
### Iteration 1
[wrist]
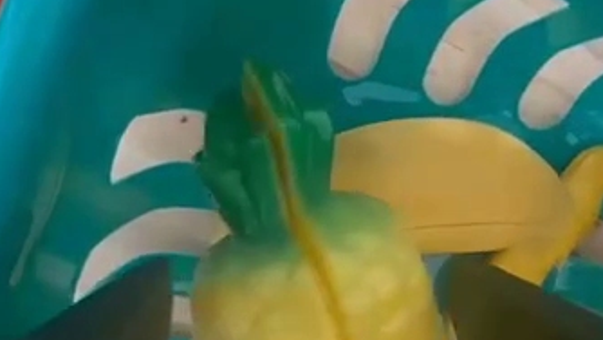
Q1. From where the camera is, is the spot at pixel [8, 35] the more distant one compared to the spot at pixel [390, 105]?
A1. no

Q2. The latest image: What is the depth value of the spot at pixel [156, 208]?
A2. about 16.4 centimetres

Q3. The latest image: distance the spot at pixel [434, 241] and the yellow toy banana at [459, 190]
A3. about 1.3 centimetres


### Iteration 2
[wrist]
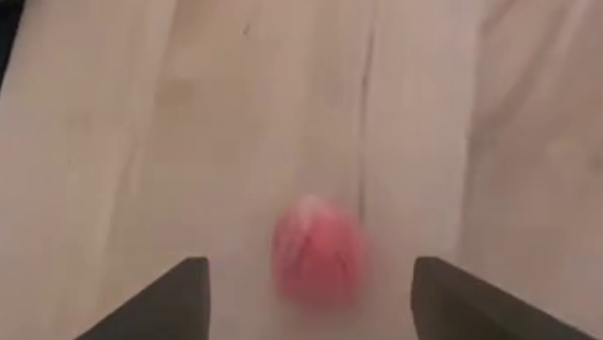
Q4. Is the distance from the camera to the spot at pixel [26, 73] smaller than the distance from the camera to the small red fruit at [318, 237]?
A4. no

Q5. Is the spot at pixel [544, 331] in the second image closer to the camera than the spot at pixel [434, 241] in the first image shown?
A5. yes


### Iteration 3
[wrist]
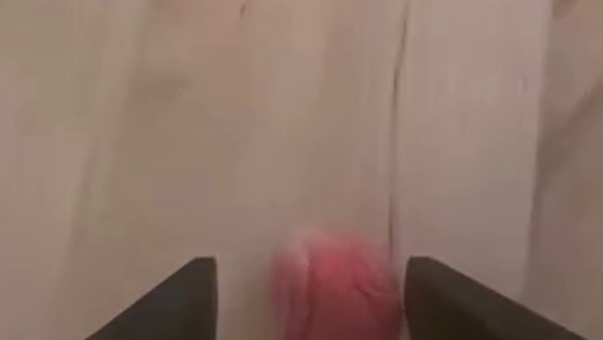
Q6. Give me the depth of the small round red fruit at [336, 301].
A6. about 10.6 centimetres

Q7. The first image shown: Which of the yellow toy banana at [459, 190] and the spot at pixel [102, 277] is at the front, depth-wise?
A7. the yellow toy banana at [459, 190]

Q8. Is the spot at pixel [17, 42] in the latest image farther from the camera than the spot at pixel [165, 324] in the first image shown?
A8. yes

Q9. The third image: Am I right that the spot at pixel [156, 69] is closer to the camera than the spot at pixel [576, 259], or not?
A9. no

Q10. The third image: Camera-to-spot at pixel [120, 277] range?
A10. about 13.0 centimetres

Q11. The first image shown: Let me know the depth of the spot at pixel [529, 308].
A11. about 8.4 centimetres

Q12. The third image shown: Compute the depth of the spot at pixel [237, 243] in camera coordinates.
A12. about 12.6 centimetres

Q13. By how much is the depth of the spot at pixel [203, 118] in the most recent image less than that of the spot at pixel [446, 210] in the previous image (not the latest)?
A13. 2.2 centimetres

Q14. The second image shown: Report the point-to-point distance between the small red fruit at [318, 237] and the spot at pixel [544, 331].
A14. about 7.5 centimetres

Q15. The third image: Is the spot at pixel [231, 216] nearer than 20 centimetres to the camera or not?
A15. yes

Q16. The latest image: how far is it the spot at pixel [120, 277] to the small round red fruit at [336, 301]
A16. about 5.3 centimetres

